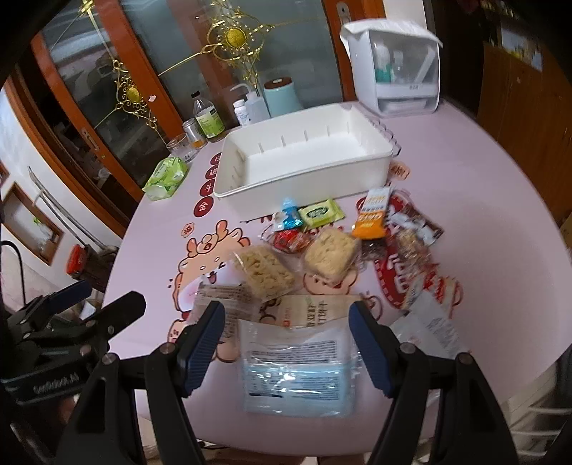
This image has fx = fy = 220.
- How far away from the viewer does pixel x=117, y=295 sit?
- About 399 millimeters from the camera.
- How far does the camera sit from pixel x=277, y=69?
- Pixel x=277, y=69 sits about 534 millimeters away.
- Which lies at a shorter distance from the camera: pixel x=281, y=298 or pixel x=429, y=151?
- pixel x=281, y=298
- which one closer to camera, pixel x=389, y=361 or pixel x=132, y=247?
- Pixel x=389, y=361.
- What distance separates pixel x=255, y=173 from the camera?
- Close to 477 millimeters.
- Could you work out the distance between pixel x=132, y=247 and pixel x=255, y=173?
- Just about 379 millimeters.
